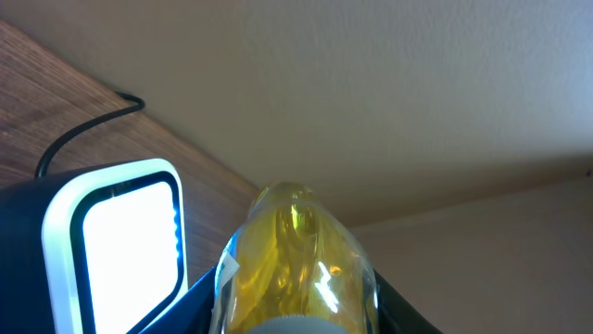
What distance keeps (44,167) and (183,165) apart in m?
0.168

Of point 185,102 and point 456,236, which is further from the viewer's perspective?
point 456,236

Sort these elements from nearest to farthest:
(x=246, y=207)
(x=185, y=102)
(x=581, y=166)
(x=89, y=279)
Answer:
(x=89, y=279) < (x=185, y=102) < (x=246, y=207) < (x=581, y=166)

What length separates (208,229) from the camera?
36.4 centimetres

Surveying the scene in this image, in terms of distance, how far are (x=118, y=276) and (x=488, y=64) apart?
35.3 centimetres

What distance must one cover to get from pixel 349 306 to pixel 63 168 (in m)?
0.234

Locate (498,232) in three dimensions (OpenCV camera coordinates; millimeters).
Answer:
(464, 149, 672)

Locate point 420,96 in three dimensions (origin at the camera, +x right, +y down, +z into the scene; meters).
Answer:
(0.142, -0.079, 0.336)

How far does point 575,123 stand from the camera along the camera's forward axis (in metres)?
0.412

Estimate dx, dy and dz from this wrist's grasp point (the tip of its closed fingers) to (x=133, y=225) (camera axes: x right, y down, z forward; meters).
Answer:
(-0.086, -0.003, 0.066)

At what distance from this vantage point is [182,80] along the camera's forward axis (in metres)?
0.277

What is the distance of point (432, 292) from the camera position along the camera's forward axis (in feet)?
2.237

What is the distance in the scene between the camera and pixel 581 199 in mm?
637

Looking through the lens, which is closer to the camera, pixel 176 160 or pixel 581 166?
pixel 176 160

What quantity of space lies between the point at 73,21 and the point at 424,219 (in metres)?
0.748

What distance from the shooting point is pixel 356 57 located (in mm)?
277

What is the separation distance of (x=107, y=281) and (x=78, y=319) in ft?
0.062

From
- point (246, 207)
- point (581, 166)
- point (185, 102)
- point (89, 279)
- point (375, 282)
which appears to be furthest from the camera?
point (581, 166)

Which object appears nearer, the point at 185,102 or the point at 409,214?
the point at 185,102

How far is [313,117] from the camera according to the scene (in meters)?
0.354

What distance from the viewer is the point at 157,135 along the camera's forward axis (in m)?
0.322

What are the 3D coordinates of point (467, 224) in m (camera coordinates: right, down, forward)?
(0.408, 0.138, 0.701)

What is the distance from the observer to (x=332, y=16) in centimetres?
23.6

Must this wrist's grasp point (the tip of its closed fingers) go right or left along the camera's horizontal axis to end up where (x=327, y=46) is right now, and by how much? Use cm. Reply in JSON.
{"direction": "right", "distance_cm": 3.0}

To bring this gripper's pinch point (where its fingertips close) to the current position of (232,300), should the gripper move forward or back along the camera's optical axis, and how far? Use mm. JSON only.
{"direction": "back", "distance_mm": 20}

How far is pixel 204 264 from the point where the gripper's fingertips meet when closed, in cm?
27.5

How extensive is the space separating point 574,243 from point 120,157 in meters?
0.833
